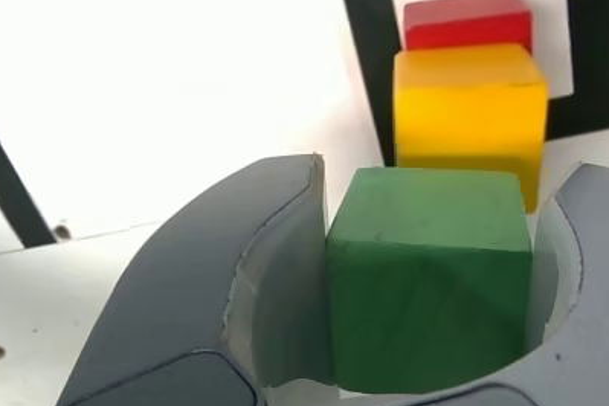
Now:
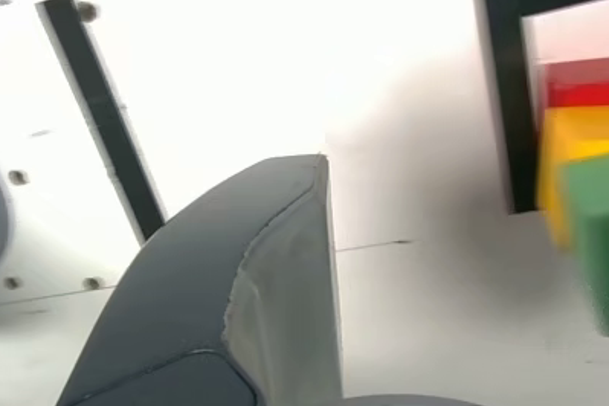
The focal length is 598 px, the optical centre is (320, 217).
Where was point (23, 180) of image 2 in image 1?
out of view
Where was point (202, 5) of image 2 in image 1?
out of view
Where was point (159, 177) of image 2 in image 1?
[8, 138]
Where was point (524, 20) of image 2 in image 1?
out of view
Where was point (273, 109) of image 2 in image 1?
[119, 59]
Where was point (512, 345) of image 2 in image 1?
hidden
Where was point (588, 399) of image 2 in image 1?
hidden
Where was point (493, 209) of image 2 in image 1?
[368, 166]
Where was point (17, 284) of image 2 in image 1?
out of view
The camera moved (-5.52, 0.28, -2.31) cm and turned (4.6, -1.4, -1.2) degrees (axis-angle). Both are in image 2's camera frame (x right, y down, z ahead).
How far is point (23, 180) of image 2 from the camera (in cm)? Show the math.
In image 1: out of view, so can't triangulate
Estimated depth ≈ 31.5 cm
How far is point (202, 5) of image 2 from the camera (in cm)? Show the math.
In image 1: out of view, so can't triangulate
Estimated depth ≈ 26.2 cm
